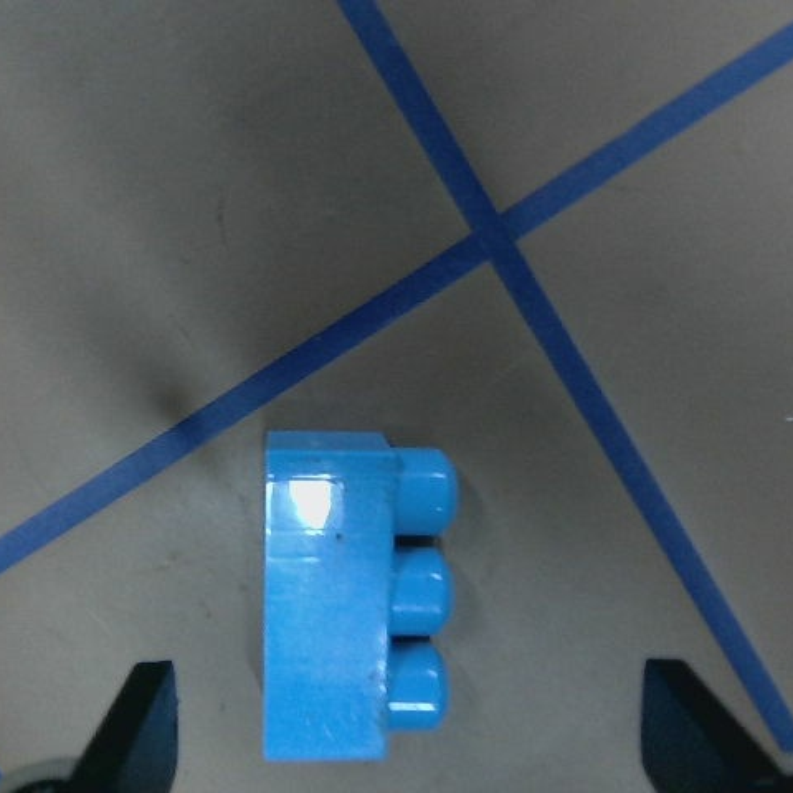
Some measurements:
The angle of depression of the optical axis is 80 degrees.
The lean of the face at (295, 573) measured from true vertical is 87 degrees.
